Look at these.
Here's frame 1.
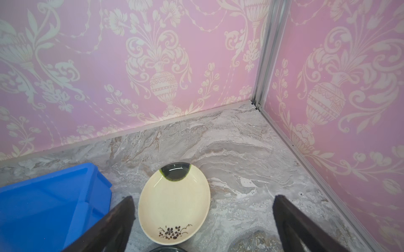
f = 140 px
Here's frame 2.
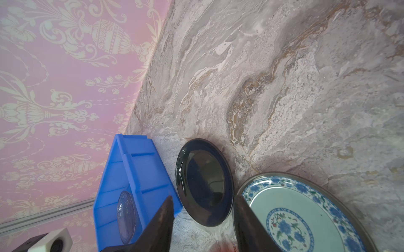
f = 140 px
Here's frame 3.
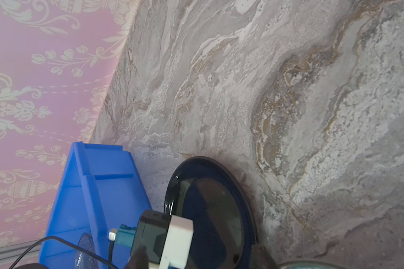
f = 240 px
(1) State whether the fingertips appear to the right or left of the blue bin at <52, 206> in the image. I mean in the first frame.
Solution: Right.
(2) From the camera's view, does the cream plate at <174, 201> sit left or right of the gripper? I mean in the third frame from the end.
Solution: Left.
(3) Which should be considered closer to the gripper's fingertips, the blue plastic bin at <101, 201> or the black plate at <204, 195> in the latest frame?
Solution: The black plate.
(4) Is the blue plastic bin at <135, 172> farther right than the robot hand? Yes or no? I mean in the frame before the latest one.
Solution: No.
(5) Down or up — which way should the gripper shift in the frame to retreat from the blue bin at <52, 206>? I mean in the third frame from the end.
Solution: Up.
